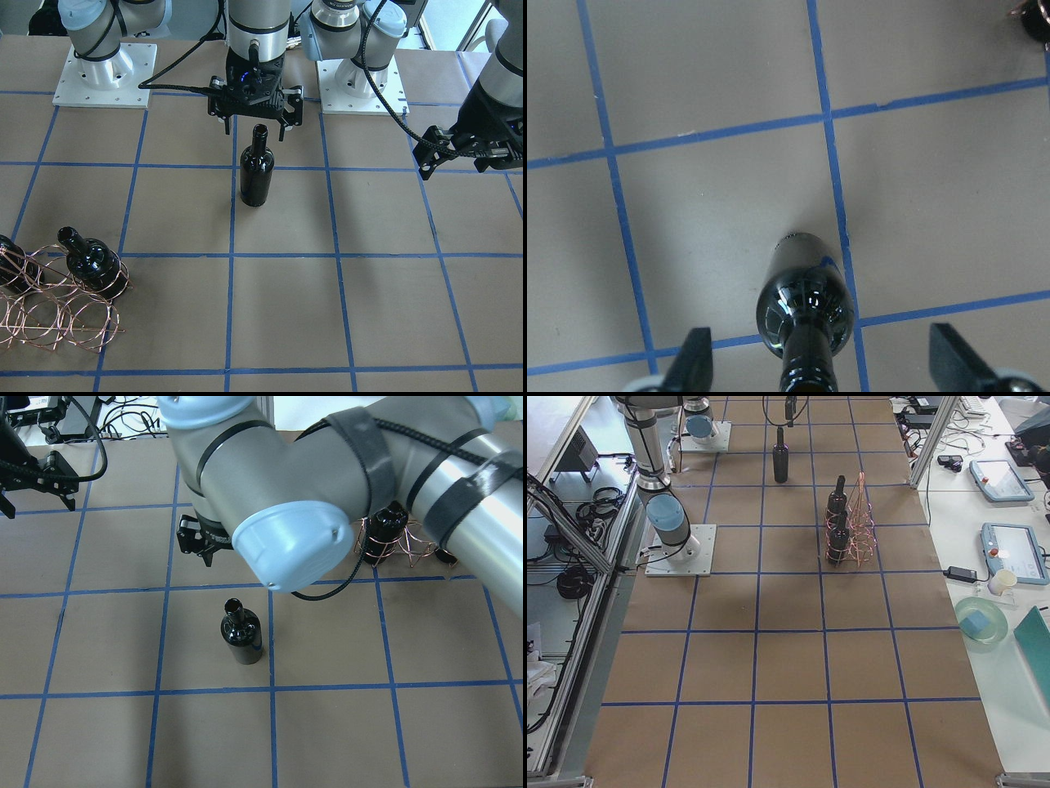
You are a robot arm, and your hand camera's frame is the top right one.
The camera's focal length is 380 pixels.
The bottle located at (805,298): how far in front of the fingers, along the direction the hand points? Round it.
0.09 m
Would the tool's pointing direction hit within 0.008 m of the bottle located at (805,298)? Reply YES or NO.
NO
